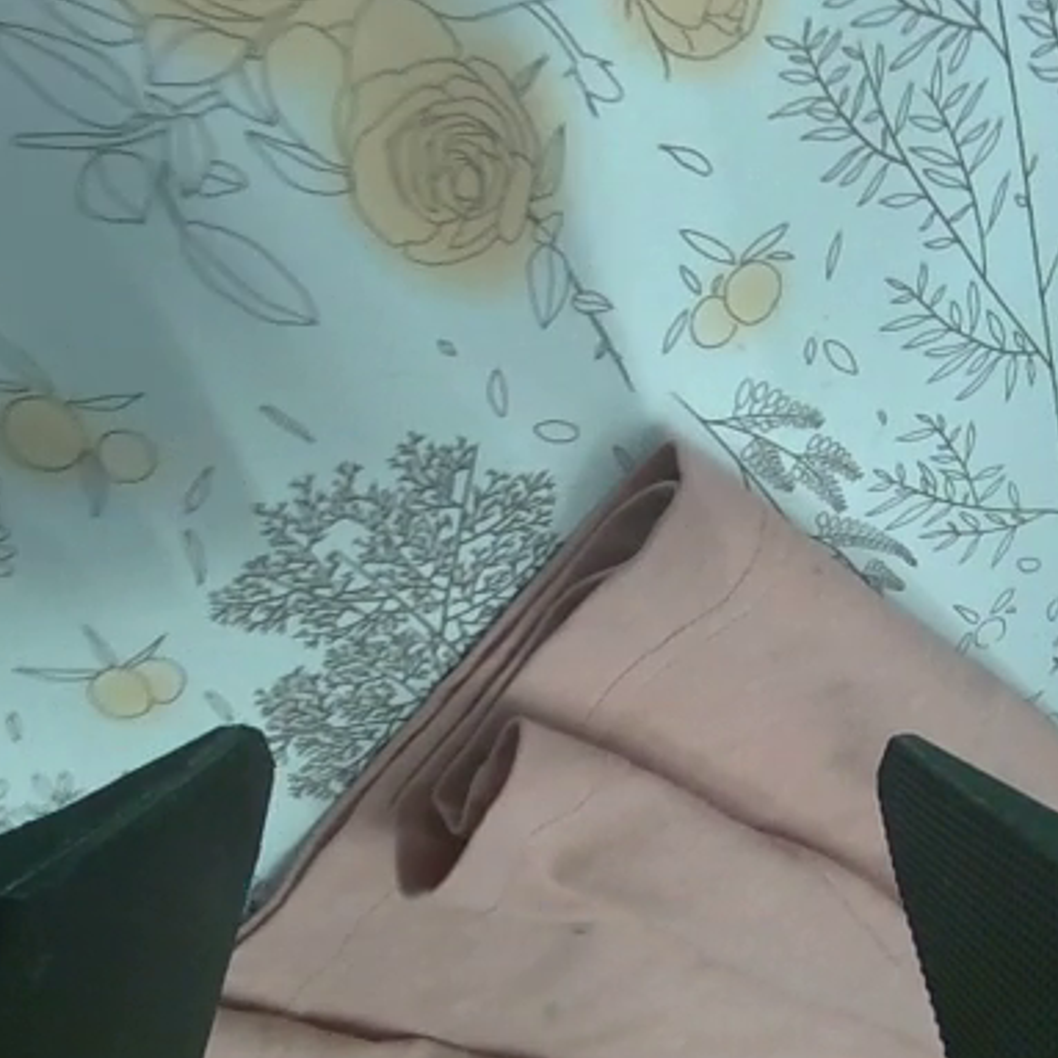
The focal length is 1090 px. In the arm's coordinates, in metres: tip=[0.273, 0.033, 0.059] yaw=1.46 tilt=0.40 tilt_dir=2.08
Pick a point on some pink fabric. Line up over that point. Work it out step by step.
Pink fabric: pixel (581, 1006)
Spot straight below the gripper: (477, 571)
Offset right in the image ≈ 0.020 m
Offset up in the image ≈ -0.141 m
Image right, in the arm's axes = (cos(yaw), sin(yaw)) = (cos(1.46), sin(1.46)) = (0.111, 0.994)
Image up, in the arm's axes = (-sin(yaw), cos(yaw)) = (-0.994, 0.111)
Move = offset right × image right + offset up × image up = 0.020 × (0.111, 0.994) + (-0.141) × (-0.994, 0.111) = (0.142, 0.004) m
New position = tip + move = (0.273, 0.033) + (0.142, 0.004) = (0.415, 0.037) m
Distance to move = √(0.142² + 0.004²) = 0.142 m
Lined up already (within 0.02 m)? 0.142 ≥ 0.02, so no
